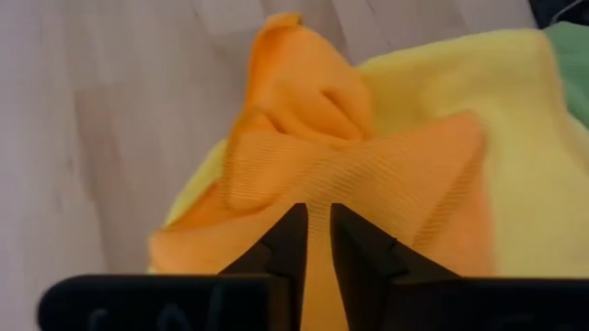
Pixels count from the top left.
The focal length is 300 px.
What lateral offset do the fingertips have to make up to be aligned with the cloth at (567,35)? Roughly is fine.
15 cm right
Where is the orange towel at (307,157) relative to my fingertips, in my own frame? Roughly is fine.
1 cm left, then 2 cm up, then 2 cm forward
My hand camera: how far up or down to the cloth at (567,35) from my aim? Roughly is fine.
7 cm up
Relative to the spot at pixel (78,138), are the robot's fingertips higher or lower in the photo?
lower
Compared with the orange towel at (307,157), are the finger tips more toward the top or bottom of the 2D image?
bottom
